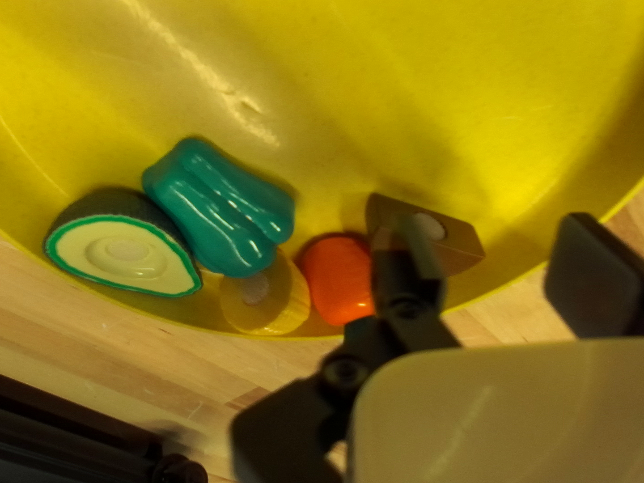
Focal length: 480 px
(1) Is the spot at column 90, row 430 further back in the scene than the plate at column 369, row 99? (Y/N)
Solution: Y.
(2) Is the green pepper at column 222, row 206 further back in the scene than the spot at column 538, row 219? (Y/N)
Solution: N.
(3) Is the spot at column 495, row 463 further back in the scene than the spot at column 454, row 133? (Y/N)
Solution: N.
